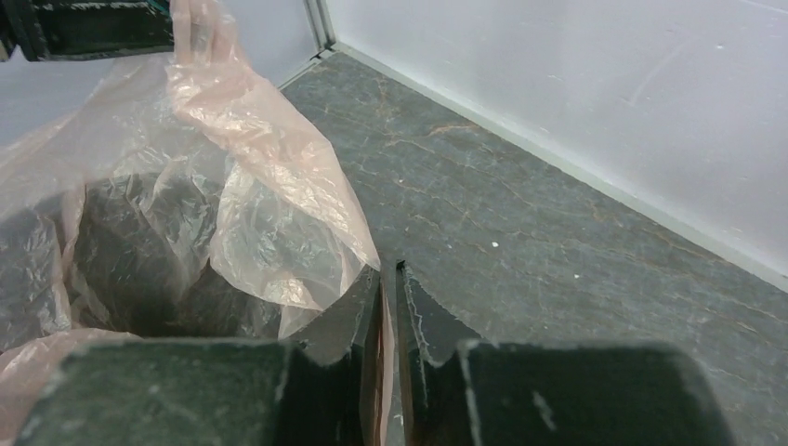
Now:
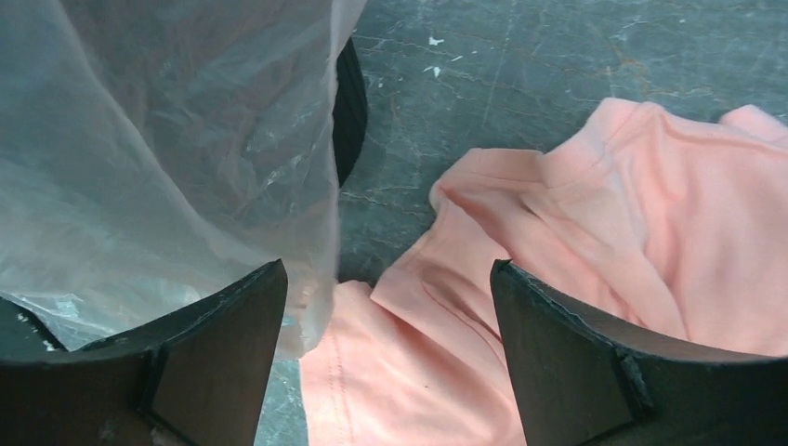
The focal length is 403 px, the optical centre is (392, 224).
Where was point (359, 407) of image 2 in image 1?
out of view
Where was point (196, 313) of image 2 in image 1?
on the gripper
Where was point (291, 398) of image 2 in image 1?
out of view
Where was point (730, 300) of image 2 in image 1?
out of view
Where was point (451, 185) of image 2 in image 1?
out of view
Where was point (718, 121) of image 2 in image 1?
out of view
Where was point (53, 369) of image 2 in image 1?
on the gripper
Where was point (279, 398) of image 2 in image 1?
out of view
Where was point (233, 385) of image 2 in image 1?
on the gripper
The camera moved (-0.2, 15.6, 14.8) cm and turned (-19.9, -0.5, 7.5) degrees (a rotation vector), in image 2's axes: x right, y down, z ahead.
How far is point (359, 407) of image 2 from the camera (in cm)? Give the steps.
Match in image 1: out of view, so can't triangulate
Depth ≈ 24.9 cm
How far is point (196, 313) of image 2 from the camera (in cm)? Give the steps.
Match in image 1: it moves with the camera, so can't triangulate
Depth ≈ 9.2 cm
